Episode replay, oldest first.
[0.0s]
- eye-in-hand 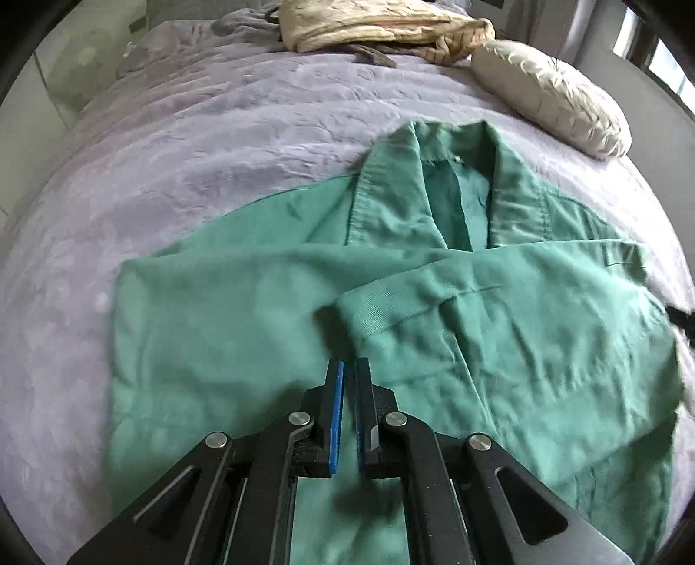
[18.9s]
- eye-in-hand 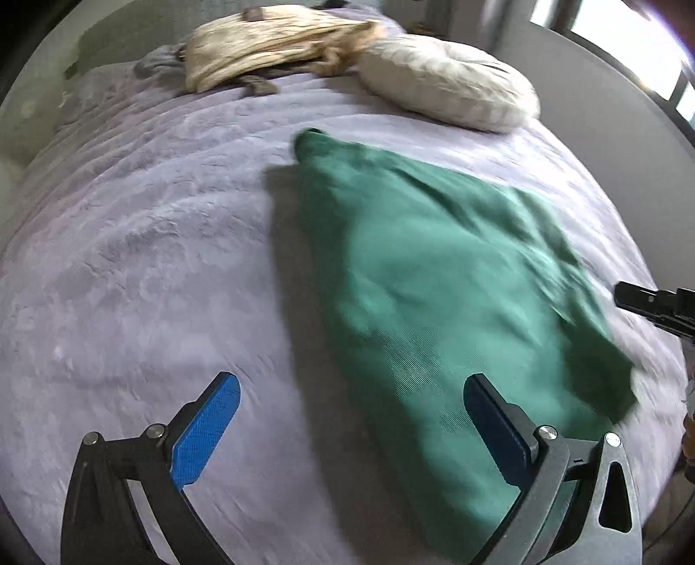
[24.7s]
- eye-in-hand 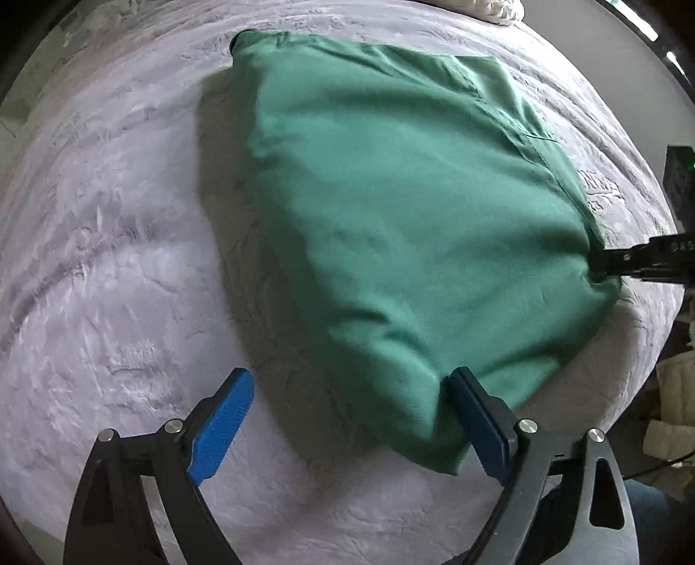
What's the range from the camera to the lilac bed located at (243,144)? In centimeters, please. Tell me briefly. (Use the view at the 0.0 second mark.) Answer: Around 21.4 centimeters.
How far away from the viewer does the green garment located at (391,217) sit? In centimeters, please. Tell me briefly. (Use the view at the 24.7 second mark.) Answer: That's 11.3 centimeters.
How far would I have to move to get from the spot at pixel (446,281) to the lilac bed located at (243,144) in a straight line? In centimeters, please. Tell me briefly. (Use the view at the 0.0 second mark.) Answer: Close to 22.0 centimeters.
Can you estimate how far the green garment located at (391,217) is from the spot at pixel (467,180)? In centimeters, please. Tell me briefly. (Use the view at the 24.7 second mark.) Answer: The distance is about 5.6 centimeters.
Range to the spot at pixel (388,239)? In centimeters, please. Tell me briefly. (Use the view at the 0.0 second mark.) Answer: Depth: 16.2 centimeters.
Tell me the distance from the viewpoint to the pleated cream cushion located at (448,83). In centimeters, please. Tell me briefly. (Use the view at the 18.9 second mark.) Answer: The pleated cream cushion located at (448,83) sits about 31.2 centimeters away.
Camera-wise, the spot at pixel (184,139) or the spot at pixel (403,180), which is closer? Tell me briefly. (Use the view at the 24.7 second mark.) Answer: The spot at pixel (403,180).
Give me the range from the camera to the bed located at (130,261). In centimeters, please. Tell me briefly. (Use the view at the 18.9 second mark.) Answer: 19.9 centimeters from the camera.
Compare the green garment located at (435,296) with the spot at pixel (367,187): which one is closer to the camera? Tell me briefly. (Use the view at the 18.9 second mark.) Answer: The green garment located at (435,296) is closer.
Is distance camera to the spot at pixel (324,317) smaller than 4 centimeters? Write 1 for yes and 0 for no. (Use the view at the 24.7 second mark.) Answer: 0
